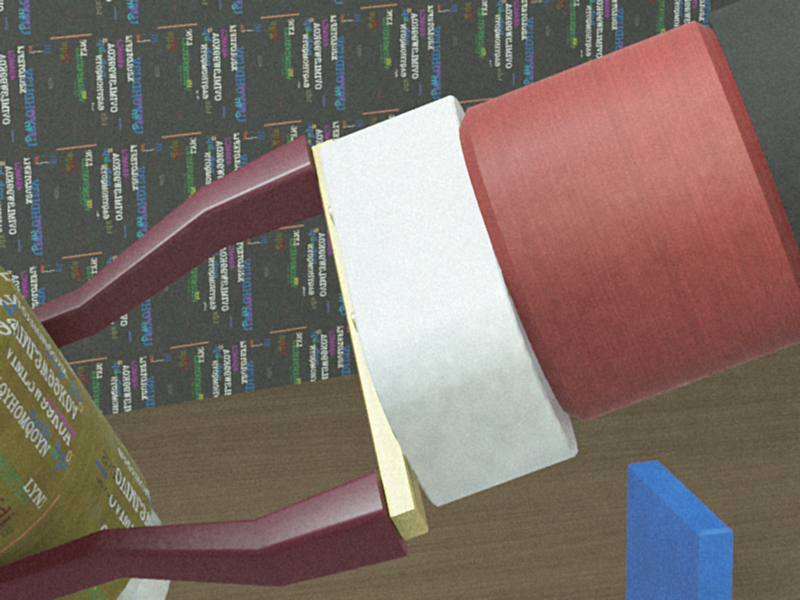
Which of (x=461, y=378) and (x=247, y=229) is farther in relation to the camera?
(x=247, y=229)

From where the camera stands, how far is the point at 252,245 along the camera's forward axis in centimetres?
391.8

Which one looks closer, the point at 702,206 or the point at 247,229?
the point at 702,206

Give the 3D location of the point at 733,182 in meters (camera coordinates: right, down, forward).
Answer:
(0.067, -0.024, 0.510)

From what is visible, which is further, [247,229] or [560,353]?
[247,229]

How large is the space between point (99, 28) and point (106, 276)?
3.18 metres

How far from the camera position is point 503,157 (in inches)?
20.59

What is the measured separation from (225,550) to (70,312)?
9.2 centimetres

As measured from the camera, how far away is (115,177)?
379.1 cm

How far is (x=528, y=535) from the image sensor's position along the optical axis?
3.39m

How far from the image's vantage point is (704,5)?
4169 mm

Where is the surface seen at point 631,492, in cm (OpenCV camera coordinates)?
(24.6, 20.5, 271.0)

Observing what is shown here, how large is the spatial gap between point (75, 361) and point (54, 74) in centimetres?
44.1

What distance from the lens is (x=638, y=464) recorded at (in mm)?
2706

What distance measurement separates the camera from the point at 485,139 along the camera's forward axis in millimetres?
528

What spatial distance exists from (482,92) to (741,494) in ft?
2.79

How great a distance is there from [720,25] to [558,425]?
90mm

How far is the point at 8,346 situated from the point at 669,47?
0.493ft

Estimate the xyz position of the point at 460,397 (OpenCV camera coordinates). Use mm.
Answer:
(12, 20, 514)

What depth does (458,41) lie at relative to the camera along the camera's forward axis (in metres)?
3.99

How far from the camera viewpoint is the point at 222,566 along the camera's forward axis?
522mm
